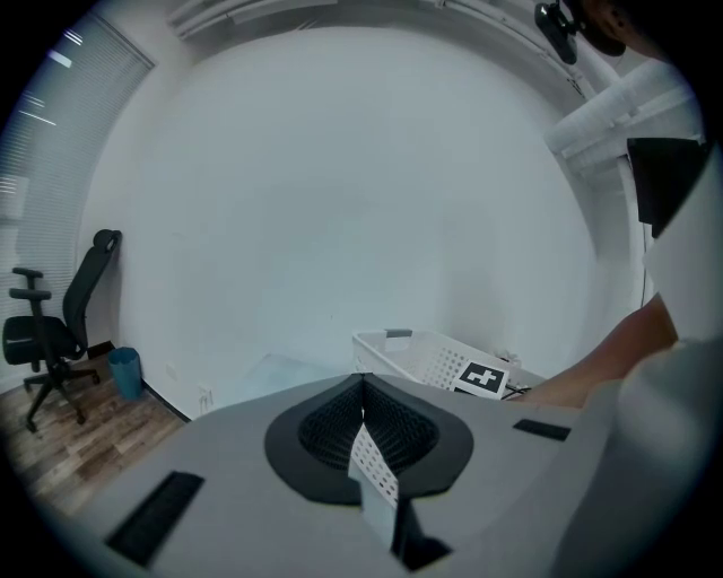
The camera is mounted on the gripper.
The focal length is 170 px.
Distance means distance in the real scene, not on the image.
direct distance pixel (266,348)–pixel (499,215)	36.3 in
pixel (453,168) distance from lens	17.8 in
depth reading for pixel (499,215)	18.3 in
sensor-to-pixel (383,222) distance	18.7 in
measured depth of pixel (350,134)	17.6 in
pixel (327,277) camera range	19.3 in
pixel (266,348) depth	20.2 in
